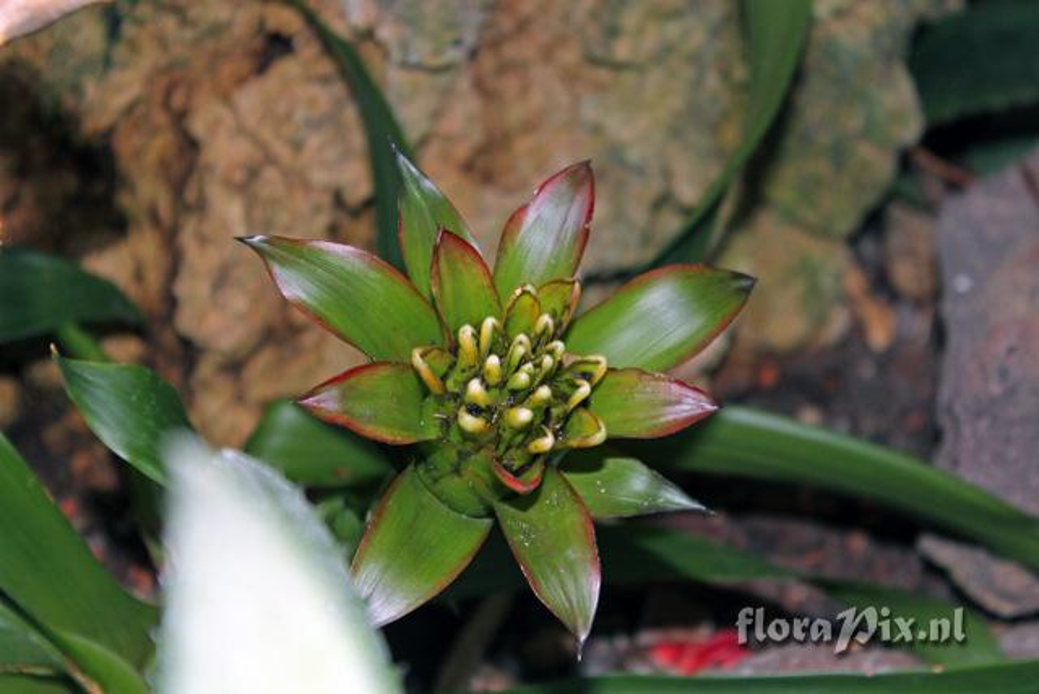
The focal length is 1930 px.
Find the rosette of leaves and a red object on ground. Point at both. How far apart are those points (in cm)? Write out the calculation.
Rosette of leaves: at (500, 389), depth: about 42.2 cm
Red object on ground: at (698, 654), depth: about 59.8 cm
Offset across the image: about 10.4 cm
Depth offset = 59.8 - 42.2 = 17.6 cm
Straight-line distance = sqrt(offset across the image^2 + depth offset^2) = sqrt(10.4^2 + 17.6^2) = 20.4 cm
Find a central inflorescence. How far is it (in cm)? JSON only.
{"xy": [508, 399], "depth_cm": 42.2}
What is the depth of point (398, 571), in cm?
42.1
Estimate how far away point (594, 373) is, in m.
0.428
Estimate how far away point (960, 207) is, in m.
0.661
